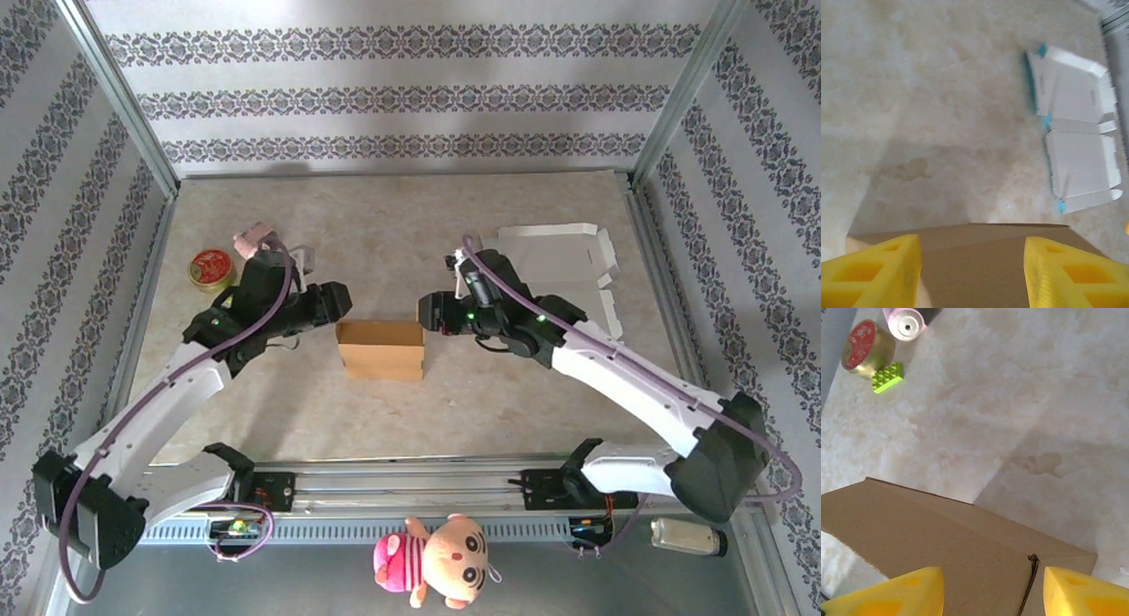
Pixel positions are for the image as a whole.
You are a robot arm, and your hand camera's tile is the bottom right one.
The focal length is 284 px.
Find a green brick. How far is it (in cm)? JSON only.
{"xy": [887, 378], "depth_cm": 46.9}
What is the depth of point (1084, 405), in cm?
30.0
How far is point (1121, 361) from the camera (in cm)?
28.9
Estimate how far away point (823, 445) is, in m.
0.554
